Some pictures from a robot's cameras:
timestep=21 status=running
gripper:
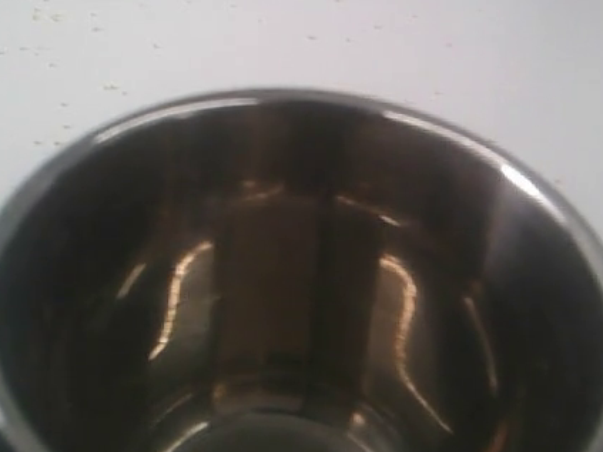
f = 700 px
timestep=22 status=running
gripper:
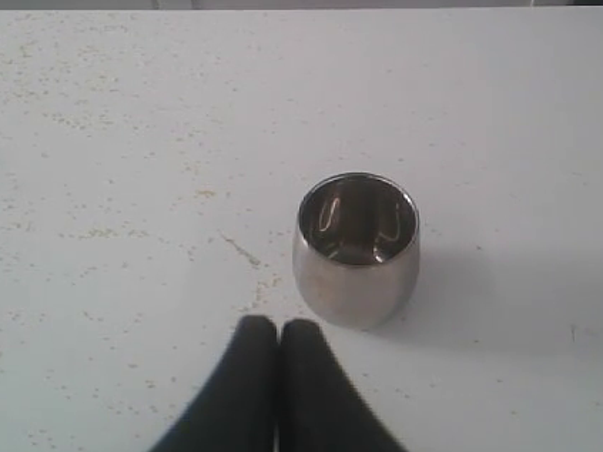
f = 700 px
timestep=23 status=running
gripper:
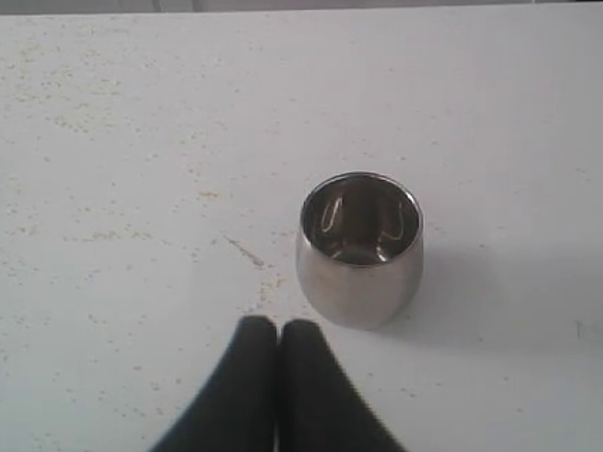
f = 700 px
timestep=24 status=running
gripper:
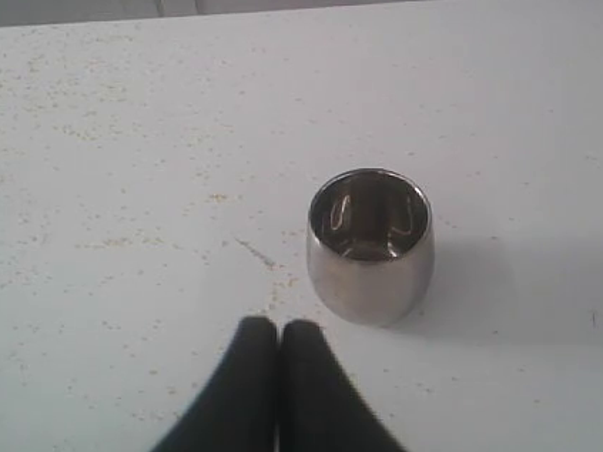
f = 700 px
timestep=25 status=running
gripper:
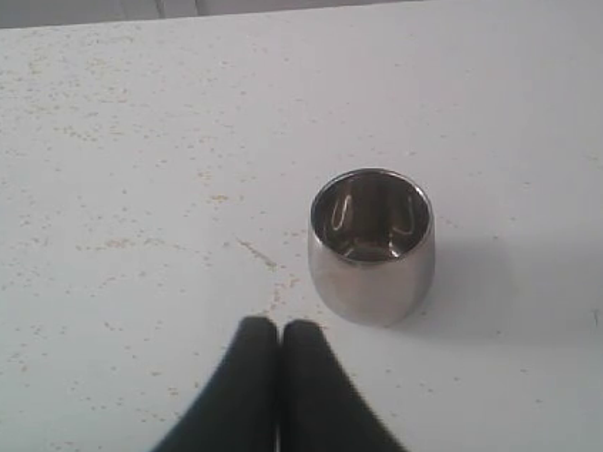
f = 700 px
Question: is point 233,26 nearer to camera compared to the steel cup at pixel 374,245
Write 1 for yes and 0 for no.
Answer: 0

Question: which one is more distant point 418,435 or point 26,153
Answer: Farther: point 26,153

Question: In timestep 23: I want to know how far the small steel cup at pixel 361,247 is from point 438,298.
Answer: My estimate is 2.4 in.

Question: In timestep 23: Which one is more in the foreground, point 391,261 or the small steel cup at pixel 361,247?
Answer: Point 391,261 sits closer.

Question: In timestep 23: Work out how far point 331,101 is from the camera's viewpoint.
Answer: About 22.7 in.

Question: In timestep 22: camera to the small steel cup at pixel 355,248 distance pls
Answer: It's about 18.2 in away.

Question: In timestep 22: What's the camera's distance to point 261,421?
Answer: The depth is 3.4 in.

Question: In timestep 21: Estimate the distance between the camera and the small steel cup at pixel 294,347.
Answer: Somewhere near 4.1 in.

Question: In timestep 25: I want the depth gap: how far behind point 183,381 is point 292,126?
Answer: Just about 5.0 in.

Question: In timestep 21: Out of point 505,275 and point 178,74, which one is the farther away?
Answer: point 178,74

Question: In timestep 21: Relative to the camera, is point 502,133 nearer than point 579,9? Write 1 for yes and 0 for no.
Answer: 1

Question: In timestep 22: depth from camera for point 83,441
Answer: I'd estimate 15.7 in.

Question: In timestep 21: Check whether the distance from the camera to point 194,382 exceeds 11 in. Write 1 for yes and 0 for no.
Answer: 0

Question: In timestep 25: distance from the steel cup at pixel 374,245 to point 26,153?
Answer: Approximately 11.9 in.

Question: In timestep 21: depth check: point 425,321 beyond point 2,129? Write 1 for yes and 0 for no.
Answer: 0

